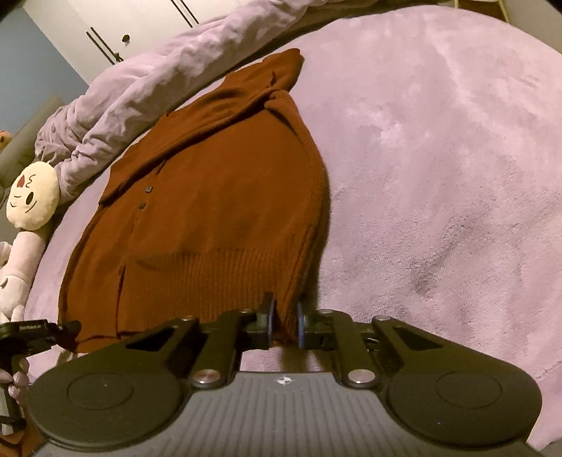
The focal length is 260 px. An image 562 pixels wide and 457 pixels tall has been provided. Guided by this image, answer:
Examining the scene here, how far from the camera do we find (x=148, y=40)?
1.539 meters

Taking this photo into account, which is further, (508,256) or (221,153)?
(221,153)

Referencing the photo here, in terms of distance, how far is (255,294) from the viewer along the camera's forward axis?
164 mm

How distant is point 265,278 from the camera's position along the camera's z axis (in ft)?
0.542

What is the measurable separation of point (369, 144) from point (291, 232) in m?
0.091

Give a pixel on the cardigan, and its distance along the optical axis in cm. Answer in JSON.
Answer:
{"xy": [218, 196], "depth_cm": 22.1}

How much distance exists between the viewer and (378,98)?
20.7cm

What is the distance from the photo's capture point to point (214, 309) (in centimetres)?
17.6

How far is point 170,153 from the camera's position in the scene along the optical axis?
346 millimetres

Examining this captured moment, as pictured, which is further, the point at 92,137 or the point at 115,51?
the point at 115,51

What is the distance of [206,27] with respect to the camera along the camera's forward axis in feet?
2.545

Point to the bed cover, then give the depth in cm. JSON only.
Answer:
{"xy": [438, 175], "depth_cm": 14.0}

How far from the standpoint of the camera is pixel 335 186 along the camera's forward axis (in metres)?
0.174

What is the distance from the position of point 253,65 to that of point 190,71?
20.1 centimetres

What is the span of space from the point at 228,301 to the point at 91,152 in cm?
76.5

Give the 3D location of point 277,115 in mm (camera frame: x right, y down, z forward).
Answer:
(-7, -133, 263)

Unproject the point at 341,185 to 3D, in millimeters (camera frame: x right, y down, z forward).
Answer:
(39, -36, 173)

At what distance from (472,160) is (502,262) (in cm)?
6.9

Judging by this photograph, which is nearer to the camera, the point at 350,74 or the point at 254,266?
the point at 254,266

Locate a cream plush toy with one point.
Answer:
[31, 196]
